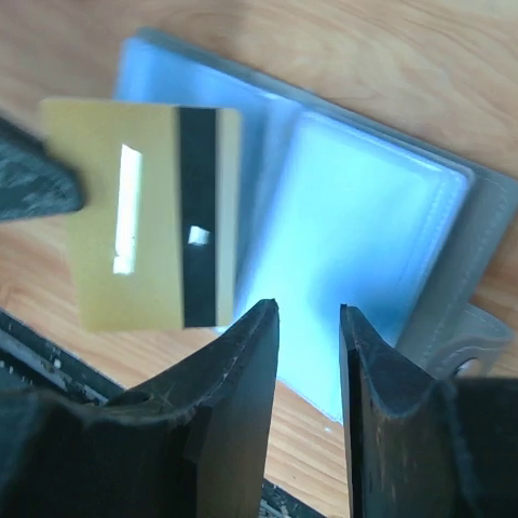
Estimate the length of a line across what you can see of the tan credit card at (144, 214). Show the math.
Real size ≈ 5.1 cm
Endpoints: (72, 214), (239, 214)
Size in pixels = 239 - 72 = 167 px
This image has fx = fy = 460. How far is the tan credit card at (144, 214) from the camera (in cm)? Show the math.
Depth = focal length * real size / size in pixels = 460 * 5.1 / 167 = 14.0 cm
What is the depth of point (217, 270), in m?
0.165
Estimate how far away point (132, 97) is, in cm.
18.0
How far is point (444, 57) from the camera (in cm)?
14.2
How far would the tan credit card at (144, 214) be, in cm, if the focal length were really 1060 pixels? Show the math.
Depth = focal length * real size / size in pixels = 1060 * 5.1 / 167 = 32.4 cm
